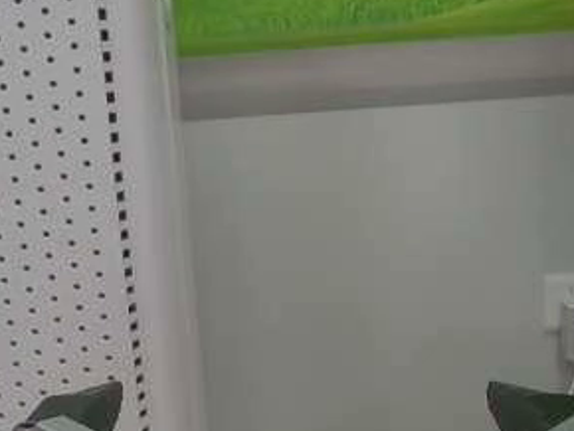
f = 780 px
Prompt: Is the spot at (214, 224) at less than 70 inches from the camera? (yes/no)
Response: Yes.

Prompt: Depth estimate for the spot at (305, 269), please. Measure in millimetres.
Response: 1098 millimetres.

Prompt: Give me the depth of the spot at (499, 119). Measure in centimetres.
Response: 106.3 centimetres.

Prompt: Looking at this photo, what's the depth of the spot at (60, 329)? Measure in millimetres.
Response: 553 millimetres.

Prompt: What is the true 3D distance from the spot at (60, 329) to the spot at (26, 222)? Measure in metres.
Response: 0.081 metres.

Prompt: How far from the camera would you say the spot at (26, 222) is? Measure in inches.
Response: 21.1 inches.

